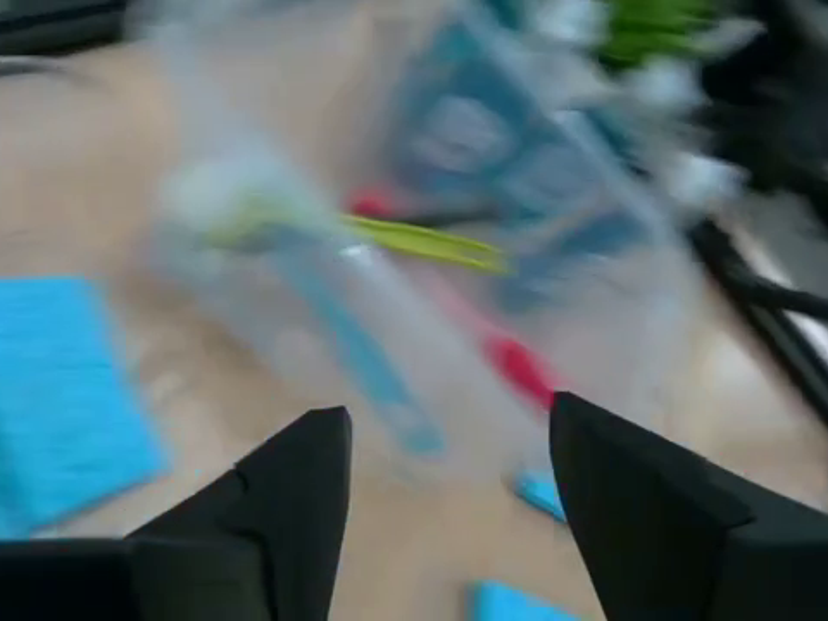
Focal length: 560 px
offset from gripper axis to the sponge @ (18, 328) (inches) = left by 7, then down by 1
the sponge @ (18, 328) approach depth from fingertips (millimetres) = 119
